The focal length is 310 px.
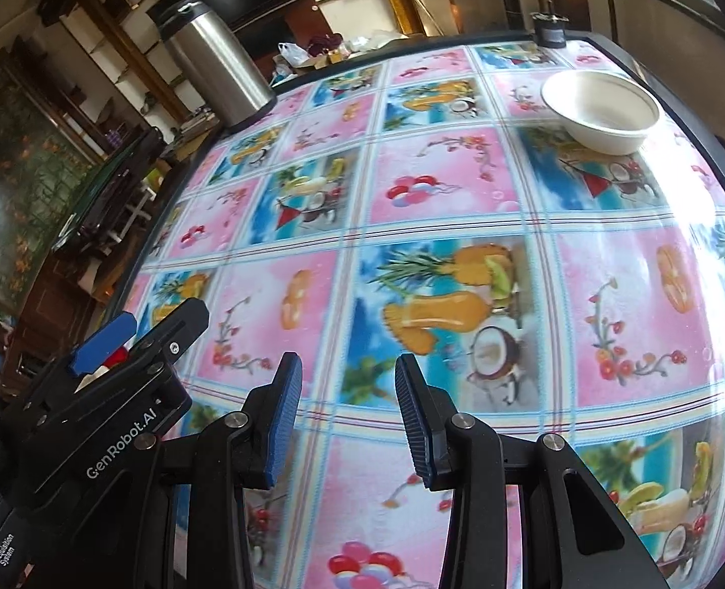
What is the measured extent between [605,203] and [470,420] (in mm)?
226

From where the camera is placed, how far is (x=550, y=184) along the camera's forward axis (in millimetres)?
215

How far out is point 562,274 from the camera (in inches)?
7.11

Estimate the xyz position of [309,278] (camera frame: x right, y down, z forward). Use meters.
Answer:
(-0.044, -0.014, 0.257)

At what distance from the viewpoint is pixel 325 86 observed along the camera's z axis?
1.593 feet

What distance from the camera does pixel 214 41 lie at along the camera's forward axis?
0.37 metres

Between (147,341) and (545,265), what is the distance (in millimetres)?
234

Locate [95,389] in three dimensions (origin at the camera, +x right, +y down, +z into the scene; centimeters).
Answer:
(-9.2, 3.4, 7.5)

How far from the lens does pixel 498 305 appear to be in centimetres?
18.9

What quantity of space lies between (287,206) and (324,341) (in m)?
0.17

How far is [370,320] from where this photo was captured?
0.22 m

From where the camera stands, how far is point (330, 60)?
165.3cm

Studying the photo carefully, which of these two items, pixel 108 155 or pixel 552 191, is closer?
pixel 552 191

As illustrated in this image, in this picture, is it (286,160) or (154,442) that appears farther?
(286,160)

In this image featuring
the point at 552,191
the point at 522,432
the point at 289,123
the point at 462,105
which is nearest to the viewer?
the point at 522,432

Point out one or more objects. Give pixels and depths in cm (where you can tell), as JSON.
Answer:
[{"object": "white bowl", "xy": [603, 110]}, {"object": "tall steel thermos", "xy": [220, 59], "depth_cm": 40.4}]

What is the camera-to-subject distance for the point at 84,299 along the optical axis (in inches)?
80.13

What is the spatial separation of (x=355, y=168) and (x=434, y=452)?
11.52 inches
